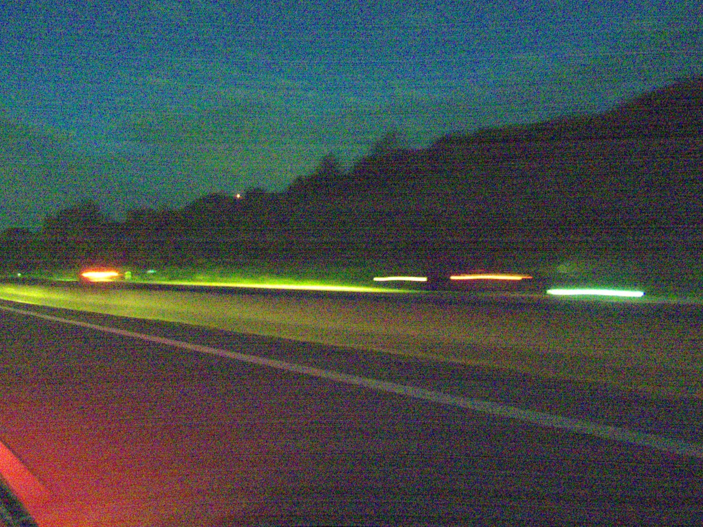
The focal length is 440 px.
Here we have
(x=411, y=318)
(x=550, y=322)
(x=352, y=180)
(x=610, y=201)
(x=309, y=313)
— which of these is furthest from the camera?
(x=352, y=180)

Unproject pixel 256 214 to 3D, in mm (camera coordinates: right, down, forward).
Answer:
(-13526, -6780, 62081)

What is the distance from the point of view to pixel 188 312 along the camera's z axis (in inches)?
452

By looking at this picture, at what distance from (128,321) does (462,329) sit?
9.75 m

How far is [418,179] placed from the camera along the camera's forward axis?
46.7 m

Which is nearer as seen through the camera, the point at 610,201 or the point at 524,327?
the point at 524,327

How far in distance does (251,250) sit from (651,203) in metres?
35.6

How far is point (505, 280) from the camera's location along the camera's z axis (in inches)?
692

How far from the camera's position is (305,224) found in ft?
167

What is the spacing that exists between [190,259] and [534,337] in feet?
174

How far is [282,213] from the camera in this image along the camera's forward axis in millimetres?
57517

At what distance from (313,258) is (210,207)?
115ft

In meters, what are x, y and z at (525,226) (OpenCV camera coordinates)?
(11.17, -2.32, 28.71)

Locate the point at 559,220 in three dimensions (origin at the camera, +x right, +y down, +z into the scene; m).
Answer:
(13.21, -2.65, 28.41)

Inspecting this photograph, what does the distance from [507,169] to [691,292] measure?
79.7 ft

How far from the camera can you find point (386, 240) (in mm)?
35962

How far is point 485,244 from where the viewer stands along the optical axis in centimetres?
2973

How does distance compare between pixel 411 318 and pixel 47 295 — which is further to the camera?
pixel 47 295

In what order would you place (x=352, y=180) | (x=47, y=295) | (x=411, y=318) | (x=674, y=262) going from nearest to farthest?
(x=411, y=318)
(x=47, y=295)
(x=674, y=262)
(x=352, y=180)

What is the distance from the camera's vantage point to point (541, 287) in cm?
1714

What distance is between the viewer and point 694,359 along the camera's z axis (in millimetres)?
4935

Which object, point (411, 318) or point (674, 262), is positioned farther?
point (674, 262)

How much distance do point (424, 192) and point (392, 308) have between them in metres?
38.1
